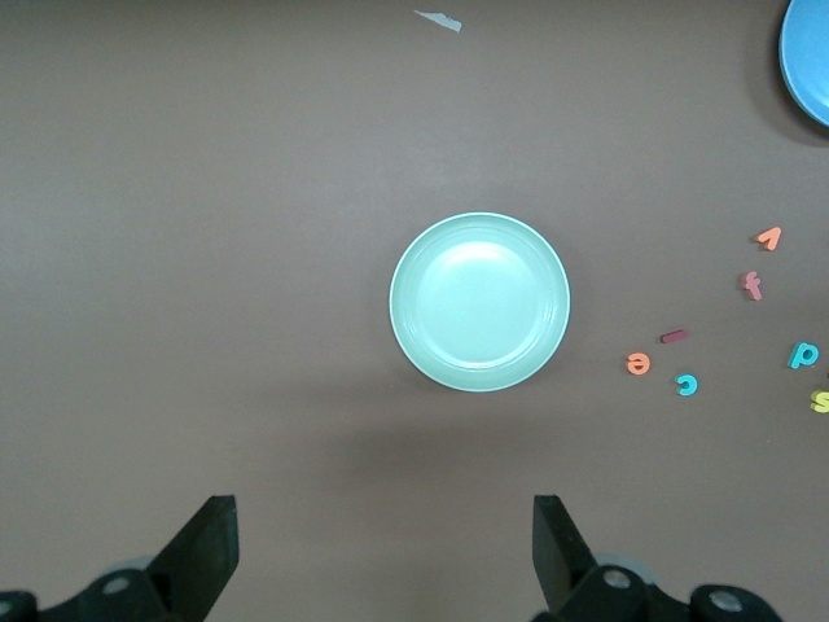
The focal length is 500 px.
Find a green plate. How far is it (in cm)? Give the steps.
Position in the image: (479, 298)
Edges: (390, 301), (569, 301)
Span in pixels = 569 - 390 = 179 px
Physical span ~ 19.5 cm
Distance from the camera = focal length * physical span / span in pixels = 500 * 19.5 / 179 = 54.5 cm
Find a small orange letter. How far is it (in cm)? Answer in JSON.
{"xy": [637, 362], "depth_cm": 57.5}
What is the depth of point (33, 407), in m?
0.599
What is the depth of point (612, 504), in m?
0.596
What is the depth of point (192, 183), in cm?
56.8
